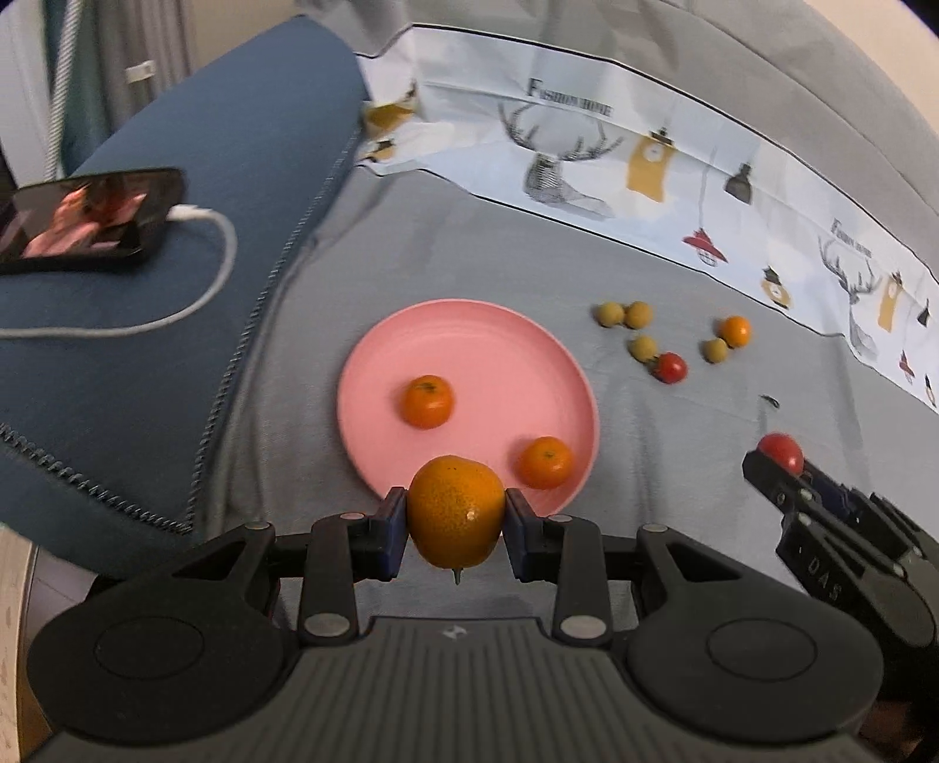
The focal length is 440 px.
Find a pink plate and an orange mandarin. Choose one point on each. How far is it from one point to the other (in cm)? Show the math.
Pink plate: pixel (470, 327), depth ≈ 37.3 cm
Orange mandarin: pixel (456, 512), depth ≈ 12.6 cm
Gap across the image ≈ 9.2 cm
Depth gap = 37.3 - 12.6 = 24.7 cm
Total distance = √(gap across the image² + depth gap²) = √(9.2² + 24.7²) = 26.4 cm
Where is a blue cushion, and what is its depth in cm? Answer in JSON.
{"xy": [256, 161], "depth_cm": 27.4}
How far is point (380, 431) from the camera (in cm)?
31.1
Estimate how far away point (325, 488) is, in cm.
29.1
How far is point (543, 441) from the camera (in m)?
0.313
